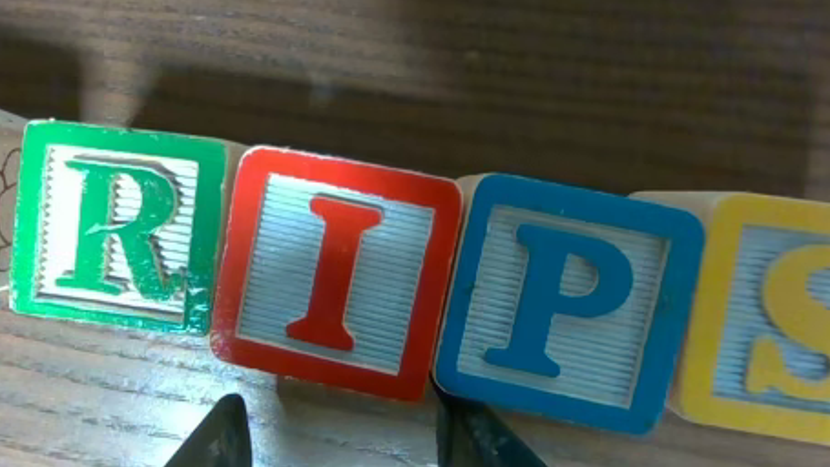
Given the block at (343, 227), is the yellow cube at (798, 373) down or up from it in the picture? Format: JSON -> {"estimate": "down"}
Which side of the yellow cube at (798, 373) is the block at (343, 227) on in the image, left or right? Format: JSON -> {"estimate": "left"}
